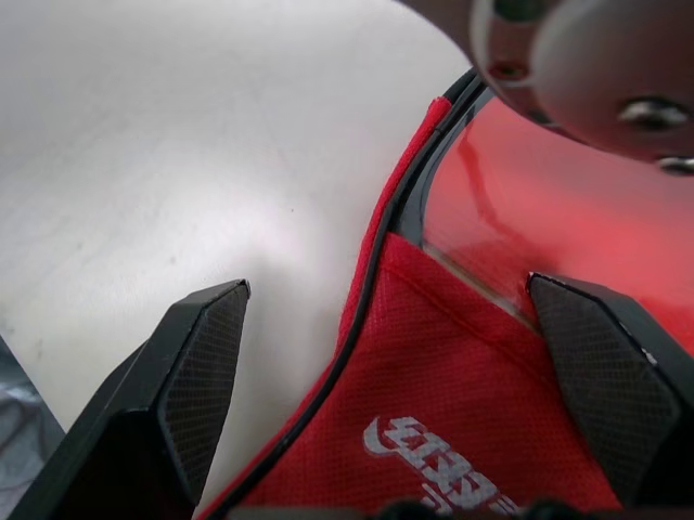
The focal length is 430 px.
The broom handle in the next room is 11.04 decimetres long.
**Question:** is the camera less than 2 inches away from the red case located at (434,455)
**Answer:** No

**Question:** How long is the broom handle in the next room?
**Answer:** 11.04 decimetres

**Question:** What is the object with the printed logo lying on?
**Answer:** It is lying on a white surface.

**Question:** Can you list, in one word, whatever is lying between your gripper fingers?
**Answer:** Pouch

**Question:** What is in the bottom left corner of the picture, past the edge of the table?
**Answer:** It looks like a piece of crumpled grey fabric.

